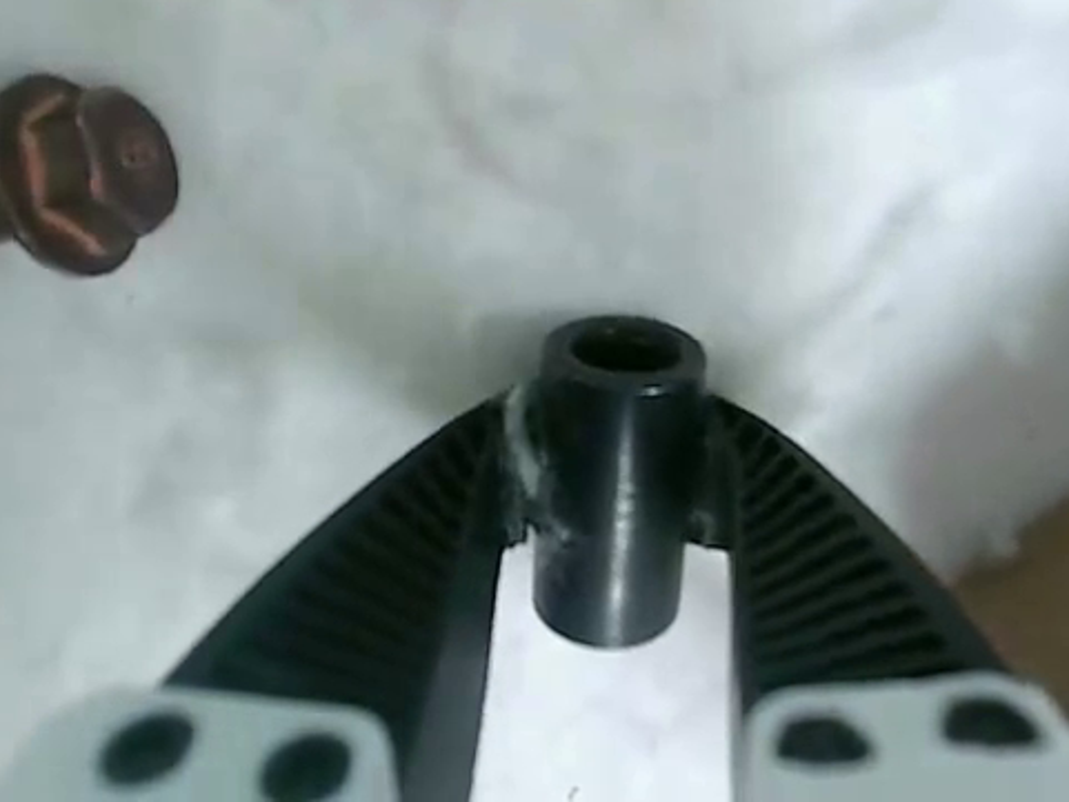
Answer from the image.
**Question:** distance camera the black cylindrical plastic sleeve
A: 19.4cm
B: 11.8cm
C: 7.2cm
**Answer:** B

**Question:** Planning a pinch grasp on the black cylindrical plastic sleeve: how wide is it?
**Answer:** 1.9cm

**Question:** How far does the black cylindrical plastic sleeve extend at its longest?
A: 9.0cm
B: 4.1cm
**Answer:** B

